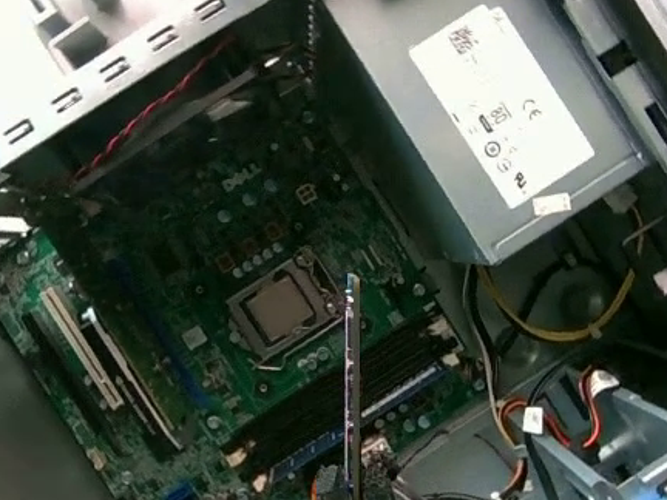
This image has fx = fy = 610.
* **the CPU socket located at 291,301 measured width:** 0.066 m.
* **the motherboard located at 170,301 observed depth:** 0.393 m.
